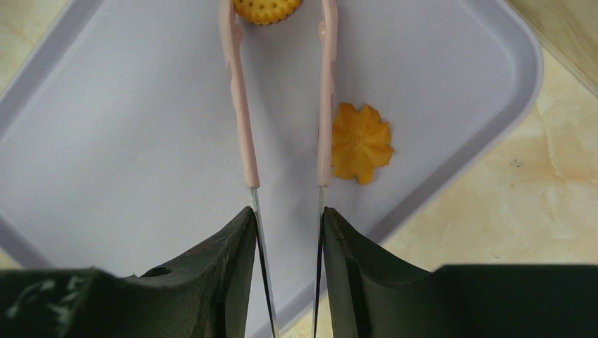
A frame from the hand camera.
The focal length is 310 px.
From where the picture was taken, the spot at pixel 212,120 is about 0.182 metres away.
From the spot at pixel 560,101 to the spot at pixel 151,128 it is 0.235 metres.
The spot at pixel 341,197 is at a depth of 0.181 metres.
The estimated distance from the spot at pixel 178,158 to the spot at pixel 212,120 is 0.032 metres.
The spot at pixel 151,128 appears at a camera distance of 0.187 metres.
The spot at pixel 269,245 appears at a camera distance of 0.191 metres.
Going straight from the spot at pixel 215,49 to the spot at pixel 269,245 covers 0.122 metres.
